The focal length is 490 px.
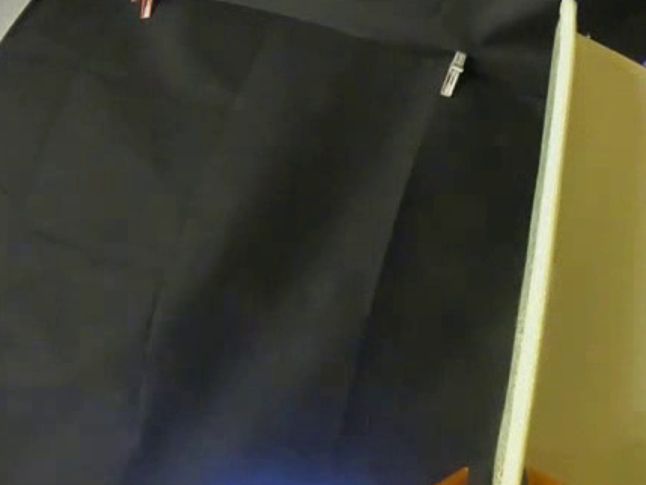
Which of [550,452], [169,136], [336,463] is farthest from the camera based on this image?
[169,136]

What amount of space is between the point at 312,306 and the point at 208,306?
18.2cm

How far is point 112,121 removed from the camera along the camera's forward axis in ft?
2.919

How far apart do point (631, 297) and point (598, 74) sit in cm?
10.3

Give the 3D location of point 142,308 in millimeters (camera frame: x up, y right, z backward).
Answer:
(-120, -327, -828)

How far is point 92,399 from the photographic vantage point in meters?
0.787

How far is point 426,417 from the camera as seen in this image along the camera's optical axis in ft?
2.680

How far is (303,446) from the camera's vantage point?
2.612 ft

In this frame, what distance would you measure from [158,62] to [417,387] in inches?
34.61

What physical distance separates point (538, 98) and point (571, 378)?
3.131ft

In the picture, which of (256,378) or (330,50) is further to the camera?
(330,50)

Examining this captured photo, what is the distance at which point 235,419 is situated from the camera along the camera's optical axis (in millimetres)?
799

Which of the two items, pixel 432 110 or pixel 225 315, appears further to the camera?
pixel 432 110

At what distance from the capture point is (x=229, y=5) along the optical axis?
946 mm

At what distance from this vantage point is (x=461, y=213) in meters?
0.890

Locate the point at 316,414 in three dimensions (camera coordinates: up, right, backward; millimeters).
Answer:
(-333, -26, -810)

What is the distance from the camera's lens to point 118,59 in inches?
35.98

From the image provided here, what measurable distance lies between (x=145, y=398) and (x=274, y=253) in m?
0.373

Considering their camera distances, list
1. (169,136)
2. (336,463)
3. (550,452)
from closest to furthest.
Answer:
(550,452), (336,463), (169,136)

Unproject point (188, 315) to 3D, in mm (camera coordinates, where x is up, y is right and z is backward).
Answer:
(-135, -238, -830)

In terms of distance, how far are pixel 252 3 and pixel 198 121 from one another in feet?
1.048

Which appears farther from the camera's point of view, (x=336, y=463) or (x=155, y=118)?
(x=155, y=118)

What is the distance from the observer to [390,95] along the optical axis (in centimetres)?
92.7
